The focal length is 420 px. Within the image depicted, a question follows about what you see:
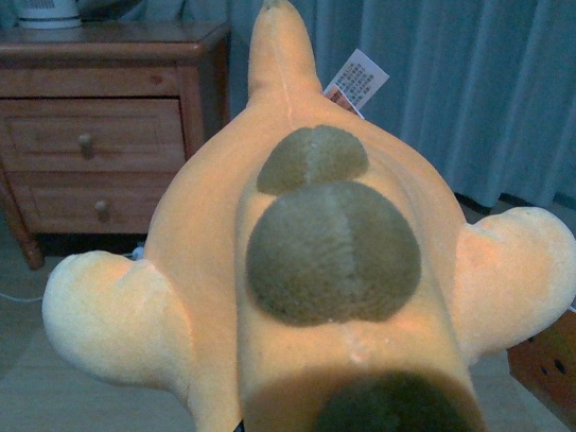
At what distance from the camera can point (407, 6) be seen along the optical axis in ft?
3.473

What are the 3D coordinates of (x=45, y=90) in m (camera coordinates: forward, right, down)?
(0.798, -0.456, -0.235)

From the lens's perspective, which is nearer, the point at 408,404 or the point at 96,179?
the point at 408,404

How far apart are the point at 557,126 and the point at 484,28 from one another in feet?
1.100

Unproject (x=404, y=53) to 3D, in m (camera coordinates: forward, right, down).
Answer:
(1.115, 0.305, -0.425)

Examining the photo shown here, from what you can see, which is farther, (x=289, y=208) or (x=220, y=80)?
(x=220, y=80)

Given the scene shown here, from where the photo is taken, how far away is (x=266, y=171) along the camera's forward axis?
0.259ft

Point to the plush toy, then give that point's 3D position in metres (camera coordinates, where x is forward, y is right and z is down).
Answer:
[311,270], at (0.063, 0.003, 0.008)

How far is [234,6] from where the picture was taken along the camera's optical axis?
106.2 cm

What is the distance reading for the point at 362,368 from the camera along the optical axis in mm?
59

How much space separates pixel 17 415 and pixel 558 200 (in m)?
1.405

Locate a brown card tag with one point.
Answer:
(565, 379)

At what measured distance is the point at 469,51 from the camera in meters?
1.091

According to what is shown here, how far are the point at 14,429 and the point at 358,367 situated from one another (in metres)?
0.827

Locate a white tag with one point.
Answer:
(355, 81)

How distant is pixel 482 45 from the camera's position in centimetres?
104.6

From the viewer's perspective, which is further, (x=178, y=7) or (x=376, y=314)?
(x=178, y=7)

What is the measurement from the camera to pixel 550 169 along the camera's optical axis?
45.24 inches

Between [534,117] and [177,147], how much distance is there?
0.934 metres

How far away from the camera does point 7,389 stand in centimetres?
73.2
